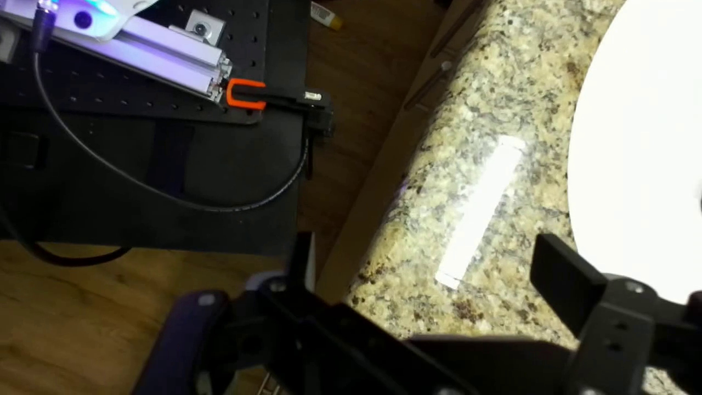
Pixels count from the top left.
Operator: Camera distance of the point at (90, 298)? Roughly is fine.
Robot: Roughly 1.17 meters from the viewpoint.
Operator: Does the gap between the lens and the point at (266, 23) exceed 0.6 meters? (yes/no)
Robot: No
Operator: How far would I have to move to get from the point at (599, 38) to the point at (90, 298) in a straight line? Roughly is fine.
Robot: Around 1.34 meters.
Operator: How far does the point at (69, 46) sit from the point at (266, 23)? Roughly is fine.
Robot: It comes to 0.19 meters.
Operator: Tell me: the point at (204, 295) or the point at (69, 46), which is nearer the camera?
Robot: Looks like the point at (204, 295).
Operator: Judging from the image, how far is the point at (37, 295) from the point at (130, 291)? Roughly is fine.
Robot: It's about 0.26 meters.
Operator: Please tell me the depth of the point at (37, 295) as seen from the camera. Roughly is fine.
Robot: It's 1.16 meters away.
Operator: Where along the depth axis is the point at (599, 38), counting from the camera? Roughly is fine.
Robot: Roughly 0.33 meters from the viewpoint.
